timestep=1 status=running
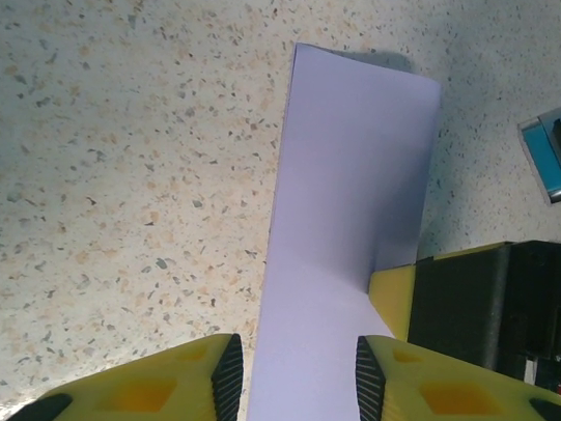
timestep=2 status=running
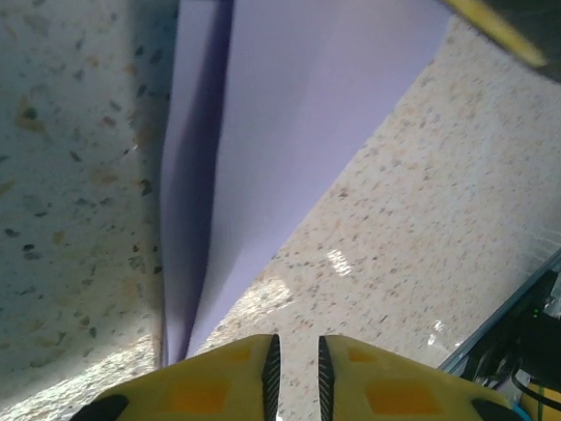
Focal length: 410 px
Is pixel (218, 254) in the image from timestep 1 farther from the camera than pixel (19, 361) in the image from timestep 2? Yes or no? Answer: yes
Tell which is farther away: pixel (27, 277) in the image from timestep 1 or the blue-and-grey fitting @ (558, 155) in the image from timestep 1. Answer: the blue-and-grey fitting @ (558, 155) in the image from timestep 1
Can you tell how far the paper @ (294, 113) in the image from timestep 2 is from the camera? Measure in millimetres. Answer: approx. 106 mm
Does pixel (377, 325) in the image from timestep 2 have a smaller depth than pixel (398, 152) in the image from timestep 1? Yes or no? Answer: yes
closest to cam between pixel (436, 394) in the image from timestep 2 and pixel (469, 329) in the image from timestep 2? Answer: pixel (436, 394) in the image from timestep 2
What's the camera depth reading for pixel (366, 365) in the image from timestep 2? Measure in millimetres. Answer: approx. 73 mm
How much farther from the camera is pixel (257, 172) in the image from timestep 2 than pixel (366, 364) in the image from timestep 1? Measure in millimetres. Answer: 23 mm
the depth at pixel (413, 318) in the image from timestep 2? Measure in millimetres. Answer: approx. 222 mm
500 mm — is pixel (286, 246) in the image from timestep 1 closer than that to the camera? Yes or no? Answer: yes
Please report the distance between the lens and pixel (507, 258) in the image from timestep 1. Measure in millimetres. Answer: approx. 154 mm
